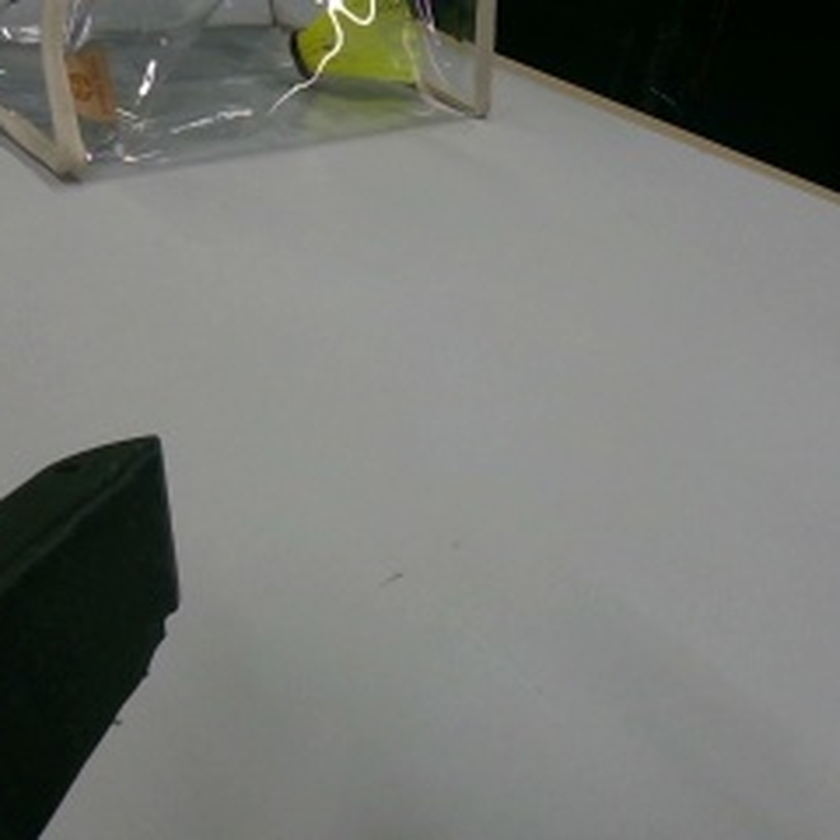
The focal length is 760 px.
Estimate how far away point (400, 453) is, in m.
0.213
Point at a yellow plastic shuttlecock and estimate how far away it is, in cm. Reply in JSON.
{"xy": [355, 43], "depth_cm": 44.1}
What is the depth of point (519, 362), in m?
0.258
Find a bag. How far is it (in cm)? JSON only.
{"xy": [264, 78], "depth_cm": 45.1}
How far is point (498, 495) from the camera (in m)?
0.205
